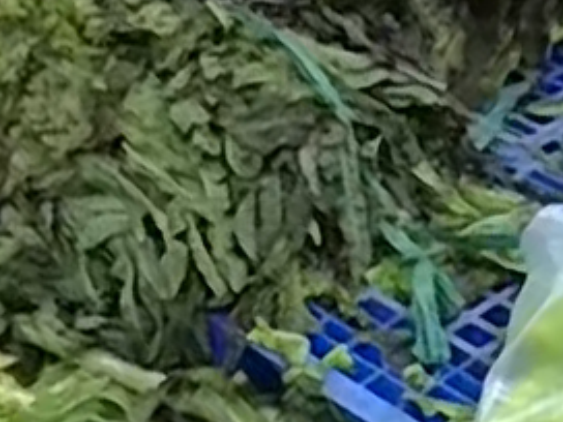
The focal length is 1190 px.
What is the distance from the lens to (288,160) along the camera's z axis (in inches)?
47.32

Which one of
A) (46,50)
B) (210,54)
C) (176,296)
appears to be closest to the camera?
(176,296)

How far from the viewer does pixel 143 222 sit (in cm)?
119.9

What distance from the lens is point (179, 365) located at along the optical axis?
1.161 meters

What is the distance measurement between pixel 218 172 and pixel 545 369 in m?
0.421

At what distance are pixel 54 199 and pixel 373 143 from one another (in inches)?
13.43

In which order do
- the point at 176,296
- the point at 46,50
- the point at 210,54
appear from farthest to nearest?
the point at 46,50
the point at 210,54
the point at 176,296

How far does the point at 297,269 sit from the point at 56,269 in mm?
259

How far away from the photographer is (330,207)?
1.220 m

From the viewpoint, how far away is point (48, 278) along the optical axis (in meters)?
1.279

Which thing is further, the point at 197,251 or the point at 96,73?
the point at 96,73

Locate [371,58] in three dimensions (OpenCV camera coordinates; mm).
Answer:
(101, -169, 1333)

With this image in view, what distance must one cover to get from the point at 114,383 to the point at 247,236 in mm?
191

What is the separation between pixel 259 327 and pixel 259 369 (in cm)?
4.0

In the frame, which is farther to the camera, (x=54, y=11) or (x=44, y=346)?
(x=54, y=11)

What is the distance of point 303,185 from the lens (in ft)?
3.955

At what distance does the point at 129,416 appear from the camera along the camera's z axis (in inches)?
43.89

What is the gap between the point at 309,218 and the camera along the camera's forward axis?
3.971 feet

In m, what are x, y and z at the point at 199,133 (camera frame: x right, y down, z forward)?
(-0.084, -0.080, 1.248)

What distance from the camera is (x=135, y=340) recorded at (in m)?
1.179

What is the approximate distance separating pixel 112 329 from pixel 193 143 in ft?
0.682

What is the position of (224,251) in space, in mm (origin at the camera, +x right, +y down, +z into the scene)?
(-55, 39, 1161)
